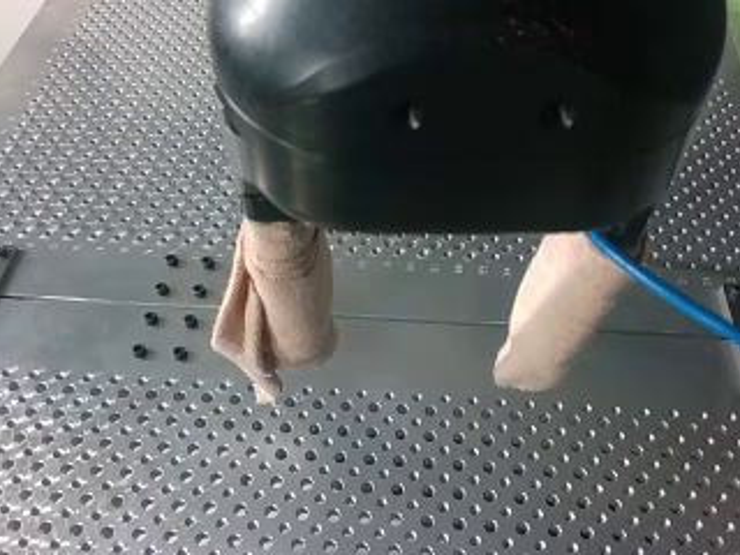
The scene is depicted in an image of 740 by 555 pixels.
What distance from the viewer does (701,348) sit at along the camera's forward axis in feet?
1.71

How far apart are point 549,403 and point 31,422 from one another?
1.193 ft

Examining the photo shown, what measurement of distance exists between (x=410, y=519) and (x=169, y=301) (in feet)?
0.84

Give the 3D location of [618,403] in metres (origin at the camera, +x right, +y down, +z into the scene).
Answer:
(0.177, 0.090, 0.494)

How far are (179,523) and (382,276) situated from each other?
24.2 cm

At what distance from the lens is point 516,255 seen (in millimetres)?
586

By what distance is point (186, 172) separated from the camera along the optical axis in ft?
2.16

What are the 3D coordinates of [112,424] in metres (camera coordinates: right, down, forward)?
(-0.179, 0.102, 0.492)

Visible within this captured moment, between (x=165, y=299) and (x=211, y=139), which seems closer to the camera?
(x=165, y=299)

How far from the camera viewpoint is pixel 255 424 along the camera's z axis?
491 mm

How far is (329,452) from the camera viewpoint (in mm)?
474

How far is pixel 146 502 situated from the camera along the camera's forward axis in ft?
1.50

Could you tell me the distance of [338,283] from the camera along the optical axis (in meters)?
0.57

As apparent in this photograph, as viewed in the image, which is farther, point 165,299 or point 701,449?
point 165,299

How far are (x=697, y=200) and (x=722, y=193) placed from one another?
0.087ft

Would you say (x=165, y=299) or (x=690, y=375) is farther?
(x=165, y=299)

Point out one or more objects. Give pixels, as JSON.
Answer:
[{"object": "cable", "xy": [699, 317]}]

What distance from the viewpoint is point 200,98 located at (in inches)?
28.81
